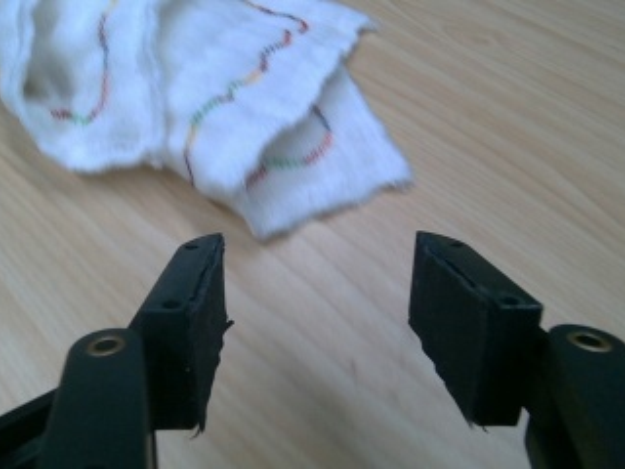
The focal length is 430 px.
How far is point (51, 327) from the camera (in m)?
0.146
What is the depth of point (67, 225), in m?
0.168
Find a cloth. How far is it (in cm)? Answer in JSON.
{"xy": [202, 86], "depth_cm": 19.6}
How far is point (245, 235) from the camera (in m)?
0.169
